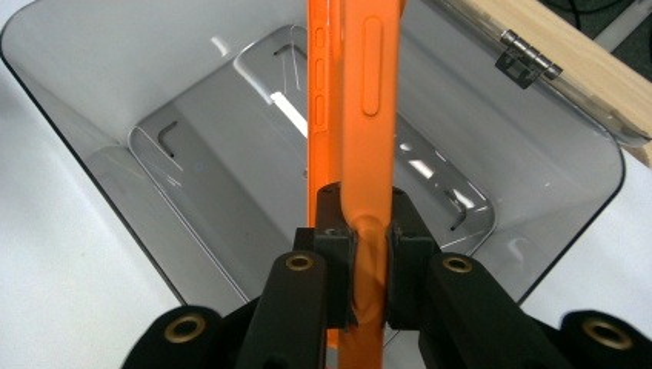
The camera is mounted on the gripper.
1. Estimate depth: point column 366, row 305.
7.6 cm
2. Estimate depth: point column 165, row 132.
24.0 cm
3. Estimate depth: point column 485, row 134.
24.5 cm
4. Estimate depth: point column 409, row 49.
26.9 cm
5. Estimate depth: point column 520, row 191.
23.2 cm
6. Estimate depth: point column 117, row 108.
22.1 cm
